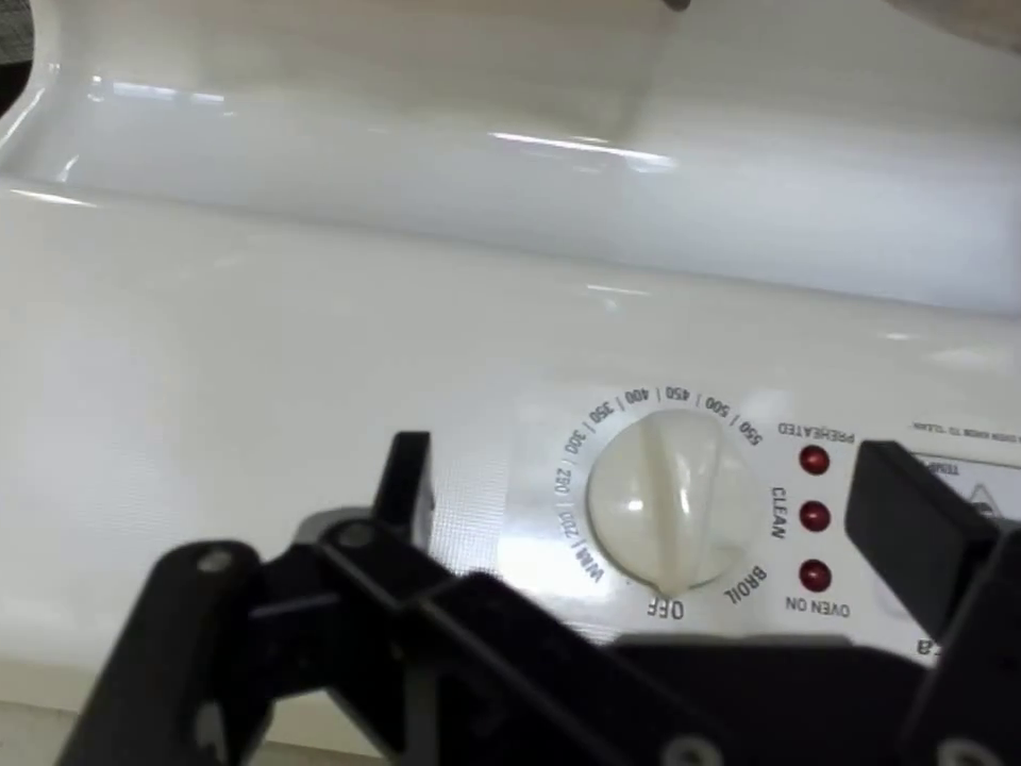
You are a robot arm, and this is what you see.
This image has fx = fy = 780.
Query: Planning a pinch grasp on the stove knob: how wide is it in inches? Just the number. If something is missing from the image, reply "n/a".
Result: 2
